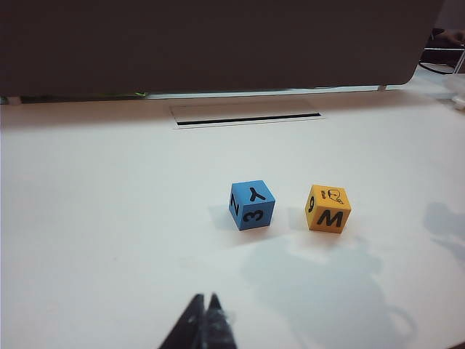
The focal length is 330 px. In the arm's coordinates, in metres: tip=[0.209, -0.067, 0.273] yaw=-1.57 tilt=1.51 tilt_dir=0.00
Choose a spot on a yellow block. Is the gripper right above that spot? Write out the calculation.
Yellow block: pixel (327, 208)
Going straight down, the gripper lands: below the image
Gap right in the image ≈ 0.151 m
Gap up in the image ≈ 0.317 m
Image right, in the arm's axes = (cos(yaw), sin(yaw)) = (cos(-1.57), sin(-1.57)) = (0.001, -1.000)
Image up, in the arm's axes = (-sin(yaw), cos(yaw)) = (1.000, 0.001)
Move = gap right · image right + gap up · image up = 0.151 · (0.001, -1.000) + 0.317 · (1.000, 0.001) = (0.317, -0.151) m
Target = tip + move = (0.209, -0.067) + (0.317, -0.151) = (0.526, -0.218) m
Length of the move = √(0.317² + (-0.151)²) = 0.351 m
Lined up (within 0.02 m)? 0.351 ≥ 0.02, so no
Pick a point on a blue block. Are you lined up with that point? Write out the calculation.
Blue block: pixel (252, 206)
Going straight down, the gripper lands: below the image
Gap right in the image ≈ 0.043 m
Gap up in the image ≈ 0.307 m
Image right, in the arm's axes = (cos(yaw), sin(yaw)) = (cos(-1.57), sin(-1.57)) = (0.001, -1.000)
Image up, in the arm's axes = (-sin(yaw), cos(yaw)) = (1.000, 0.001)
Move = gap right · image right + gap up · image up = 0.043 · (0.001, -1.000) + 0.307 · (1.000, 0.001) = (0.307, -0.043) m
Target = tip + move = (0.209, -0.067) + (0.307, -0.043) = (0.516, -0.110) m
Length of the move = √(0.307² + (-0.043)²) = 0.310 m
Lined up (within 0.02 m)? 0.310 ≥ 0.02, so no
